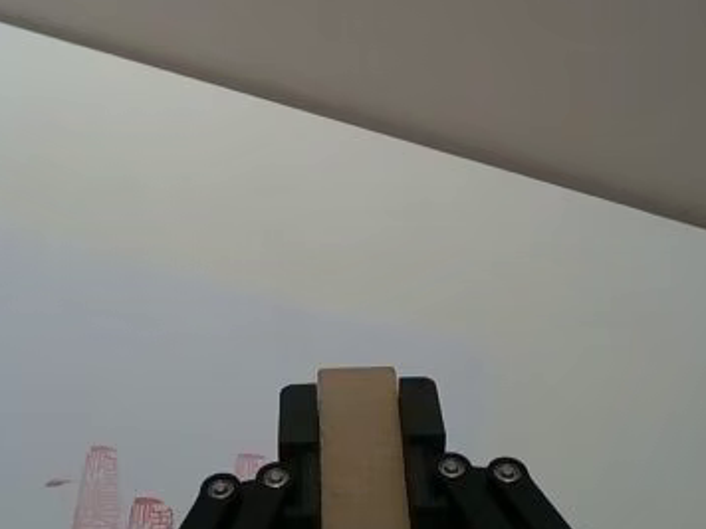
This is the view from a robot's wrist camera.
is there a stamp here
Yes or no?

yes

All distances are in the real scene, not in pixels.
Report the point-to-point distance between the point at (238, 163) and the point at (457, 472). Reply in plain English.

Straight line: 24.1 cm.

